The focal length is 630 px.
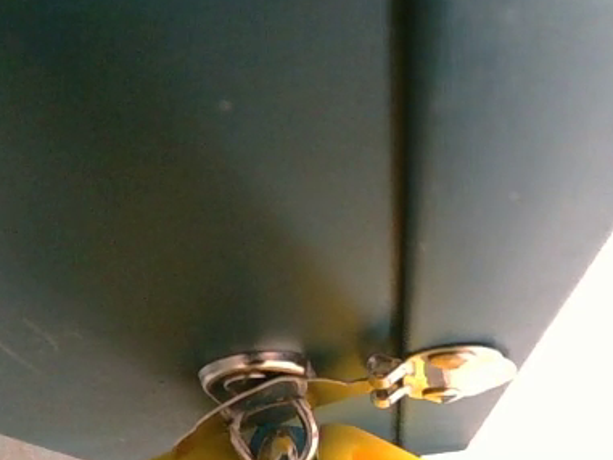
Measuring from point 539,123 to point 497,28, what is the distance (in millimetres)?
11

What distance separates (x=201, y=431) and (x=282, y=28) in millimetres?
61

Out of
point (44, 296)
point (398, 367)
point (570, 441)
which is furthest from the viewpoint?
point (570, 441)

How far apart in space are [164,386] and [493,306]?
1.67 inches

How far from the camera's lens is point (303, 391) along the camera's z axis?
0.080m

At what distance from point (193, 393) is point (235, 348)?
0.016 m

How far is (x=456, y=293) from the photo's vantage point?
0.228ft

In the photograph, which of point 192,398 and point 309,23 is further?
point 192,398

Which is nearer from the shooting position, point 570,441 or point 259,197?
point 259,197

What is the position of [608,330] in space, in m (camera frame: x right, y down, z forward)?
(0.285, 0.095, 0.612)

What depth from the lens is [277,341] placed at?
7.3cm

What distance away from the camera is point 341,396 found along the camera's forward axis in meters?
0.089

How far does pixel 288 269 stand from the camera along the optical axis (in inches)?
2.37

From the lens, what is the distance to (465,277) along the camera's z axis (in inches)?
2.62

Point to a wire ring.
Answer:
(274, 427)

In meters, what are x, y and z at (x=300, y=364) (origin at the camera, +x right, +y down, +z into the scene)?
(-0.001, 0.017, 0.078)

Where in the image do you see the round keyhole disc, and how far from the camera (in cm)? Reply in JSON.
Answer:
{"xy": [253, 367], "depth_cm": 7.5}

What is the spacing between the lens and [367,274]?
6.3 centimetres

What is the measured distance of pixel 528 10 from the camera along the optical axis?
0.129ft
